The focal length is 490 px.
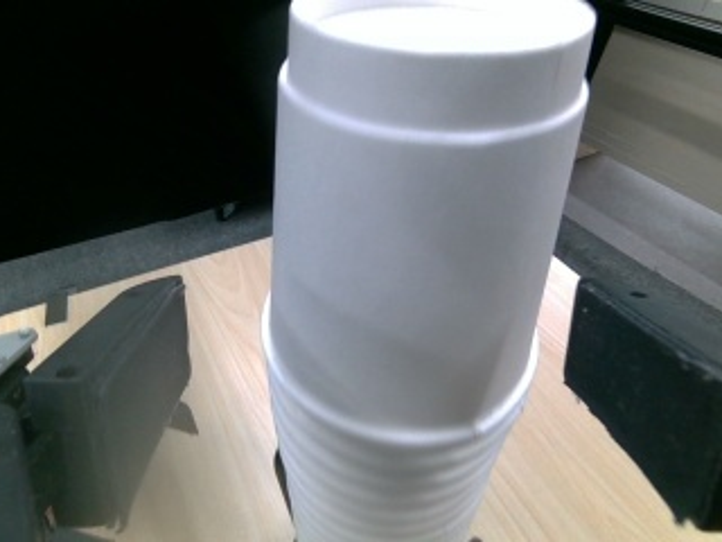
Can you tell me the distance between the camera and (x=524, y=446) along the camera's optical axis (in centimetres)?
39.9

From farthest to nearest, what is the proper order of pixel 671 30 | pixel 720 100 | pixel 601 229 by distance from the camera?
pixel 601 229 → pixel 720 100 → pixel 671 30

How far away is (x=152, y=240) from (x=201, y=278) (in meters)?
1.237

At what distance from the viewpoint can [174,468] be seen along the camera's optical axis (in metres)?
0.372

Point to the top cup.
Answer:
(425, 213)

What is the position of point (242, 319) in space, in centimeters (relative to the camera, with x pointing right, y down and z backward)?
(-12.0, 4.9, -48.9)

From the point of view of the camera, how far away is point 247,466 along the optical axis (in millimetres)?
376

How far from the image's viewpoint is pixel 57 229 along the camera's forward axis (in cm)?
111.6

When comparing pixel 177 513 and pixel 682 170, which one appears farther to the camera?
pixel 682 170

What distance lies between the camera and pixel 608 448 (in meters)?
0.401

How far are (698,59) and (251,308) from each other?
4.406 ft

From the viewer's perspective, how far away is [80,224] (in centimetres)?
111.9

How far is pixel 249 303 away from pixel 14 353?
259 millimetres

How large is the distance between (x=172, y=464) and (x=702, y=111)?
1.470 m

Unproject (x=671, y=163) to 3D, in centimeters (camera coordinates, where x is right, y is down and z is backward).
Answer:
(84.7, -29.4, -138.5)

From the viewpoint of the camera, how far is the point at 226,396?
422mm

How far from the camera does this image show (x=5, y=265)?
152.1 centimetres

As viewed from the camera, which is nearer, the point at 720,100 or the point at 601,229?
the point at 720,100
